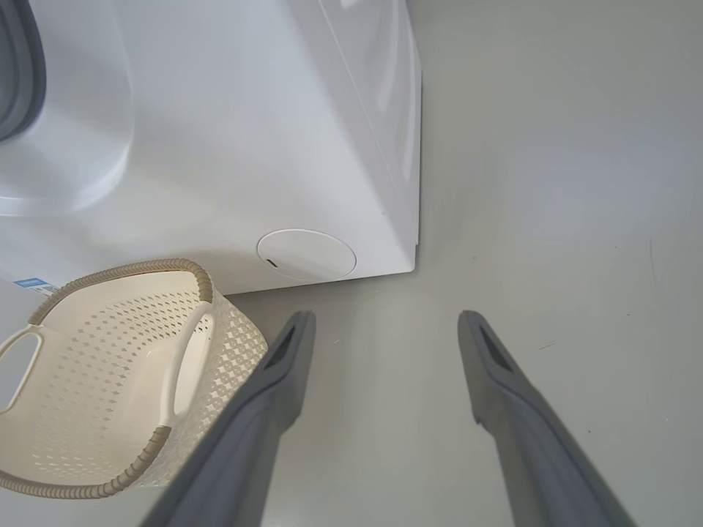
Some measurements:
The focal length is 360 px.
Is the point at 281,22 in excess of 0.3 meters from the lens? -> Nope
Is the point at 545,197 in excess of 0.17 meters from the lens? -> Yep
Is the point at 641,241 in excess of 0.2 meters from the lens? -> Yep
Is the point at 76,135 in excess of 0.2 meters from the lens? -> Yep
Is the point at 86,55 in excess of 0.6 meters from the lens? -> Nope
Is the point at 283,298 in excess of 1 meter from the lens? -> Nope
